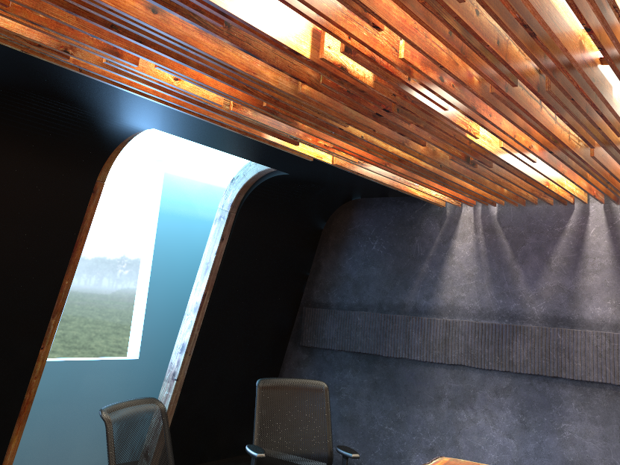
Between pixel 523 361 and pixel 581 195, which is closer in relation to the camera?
pixel 581 195

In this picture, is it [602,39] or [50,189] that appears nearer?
[602,39]

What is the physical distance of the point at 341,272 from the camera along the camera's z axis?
26.0ft

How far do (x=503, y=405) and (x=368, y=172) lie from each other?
8.93ft

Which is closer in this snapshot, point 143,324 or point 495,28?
point 495,28

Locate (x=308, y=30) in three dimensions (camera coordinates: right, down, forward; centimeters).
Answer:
(-1, -97, 306)

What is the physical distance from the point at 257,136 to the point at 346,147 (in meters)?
0.66

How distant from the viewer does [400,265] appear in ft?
24.5

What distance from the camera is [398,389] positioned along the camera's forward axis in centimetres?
728

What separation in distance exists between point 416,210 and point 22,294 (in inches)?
162

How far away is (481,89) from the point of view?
338 centimetres

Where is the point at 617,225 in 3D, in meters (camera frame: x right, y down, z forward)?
(2.90, -0.06, 6.14)

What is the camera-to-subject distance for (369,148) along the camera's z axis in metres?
4.74

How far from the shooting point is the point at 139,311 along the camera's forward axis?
757cm

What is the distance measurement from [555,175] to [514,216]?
1400mm

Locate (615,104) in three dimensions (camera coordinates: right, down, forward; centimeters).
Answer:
(166, -69, 347)

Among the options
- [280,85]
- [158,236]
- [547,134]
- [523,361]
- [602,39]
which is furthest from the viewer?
[158,236]

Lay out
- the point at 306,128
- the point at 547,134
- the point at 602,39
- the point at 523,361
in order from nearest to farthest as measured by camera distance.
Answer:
the point at 602,39 → the point at 547,134 → the point at 306,128 → the point at 523,361

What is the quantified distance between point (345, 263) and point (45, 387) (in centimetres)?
341

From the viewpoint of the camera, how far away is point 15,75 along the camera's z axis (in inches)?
162

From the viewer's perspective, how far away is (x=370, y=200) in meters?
7.80

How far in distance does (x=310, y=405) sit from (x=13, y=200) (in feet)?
8.89

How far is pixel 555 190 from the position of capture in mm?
5824
